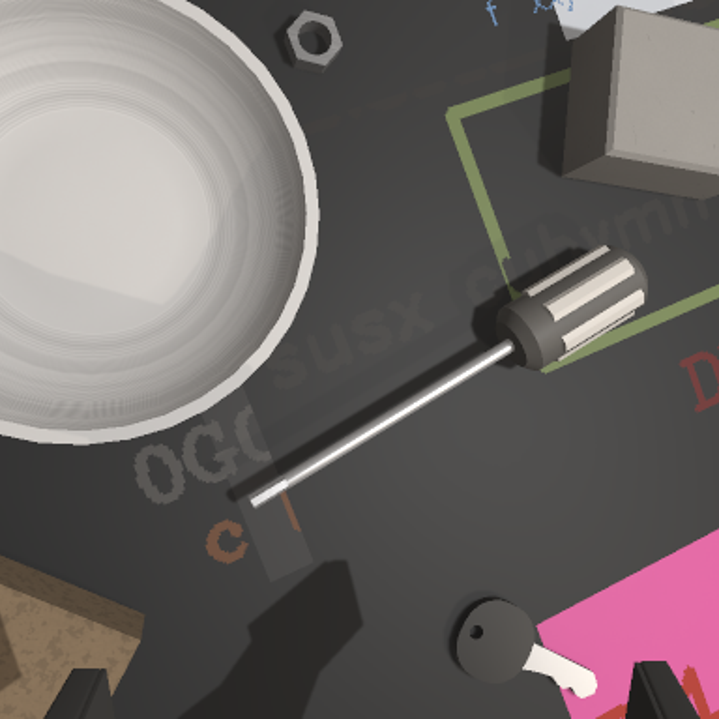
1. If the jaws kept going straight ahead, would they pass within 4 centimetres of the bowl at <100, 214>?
nope
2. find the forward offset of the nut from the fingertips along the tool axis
~12.5 centimetres
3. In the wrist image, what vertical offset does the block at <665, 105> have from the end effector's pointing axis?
8.7 centimetres up
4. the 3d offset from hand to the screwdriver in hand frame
4.0 centimetres right, then 3.1 centimetres up, then 9.1 centimetres forward
